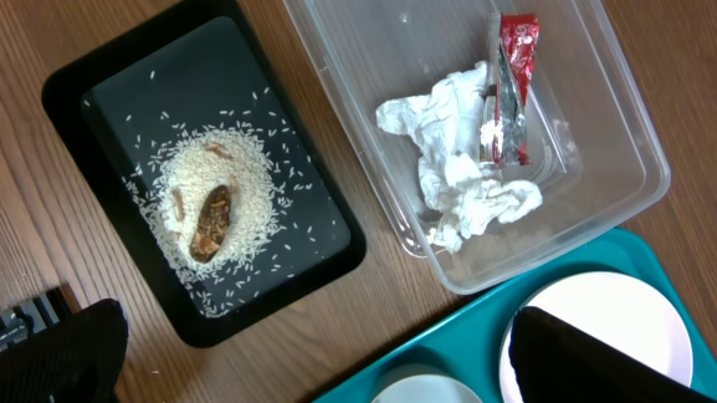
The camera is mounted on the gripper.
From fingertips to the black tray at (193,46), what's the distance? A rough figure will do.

335 mm

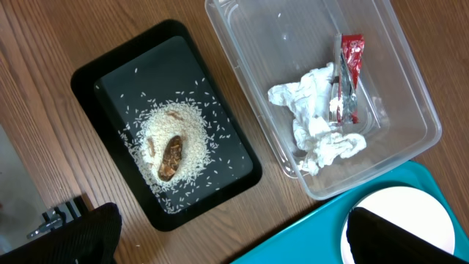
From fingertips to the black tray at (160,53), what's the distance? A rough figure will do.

335 mm

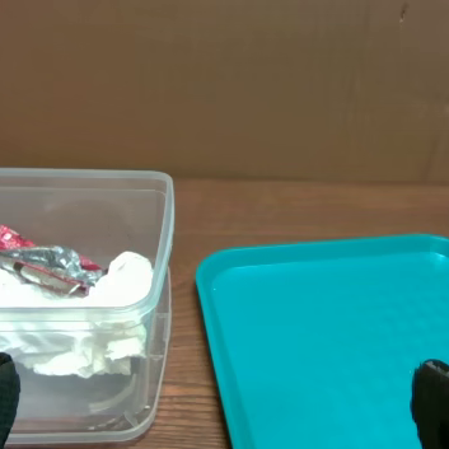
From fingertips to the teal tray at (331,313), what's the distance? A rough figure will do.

292 mm

